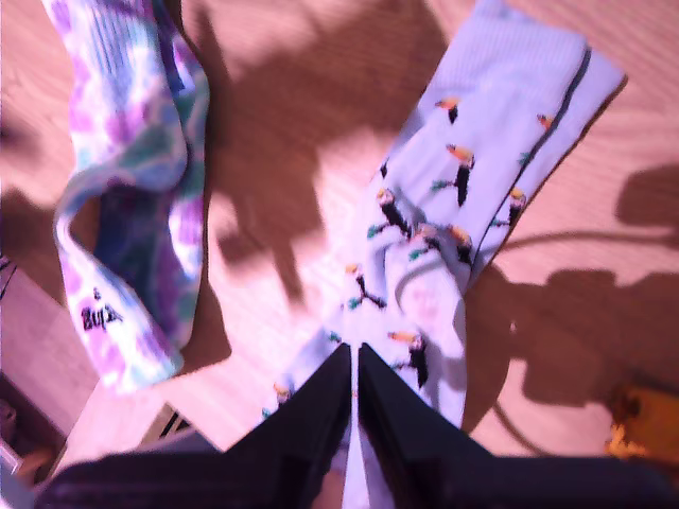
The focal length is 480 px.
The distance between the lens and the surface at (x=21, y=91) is 34.0 centimeters.
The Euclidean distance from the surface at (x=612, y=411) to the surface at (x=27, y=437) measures 161.3 centimeters.
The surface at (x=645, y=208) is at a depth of 22.8 centimeters.
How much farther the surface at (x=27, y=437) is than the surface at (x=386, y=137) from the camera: 111.3 centimeters.
